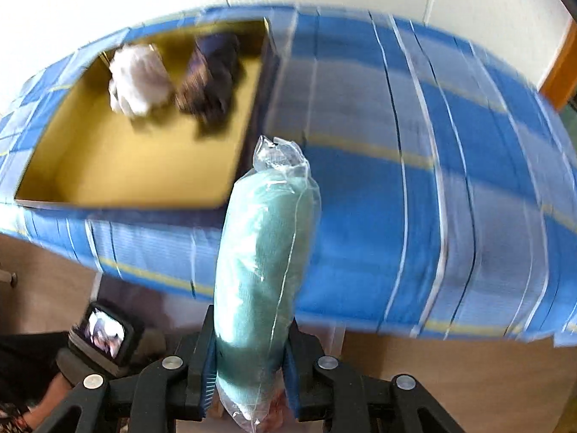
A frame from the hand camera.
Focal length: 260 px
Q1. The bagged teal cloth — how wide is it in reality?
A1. Just about 30mm.

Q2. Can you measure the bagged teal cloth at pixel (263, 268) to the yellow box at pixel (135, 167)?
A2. ~236mm

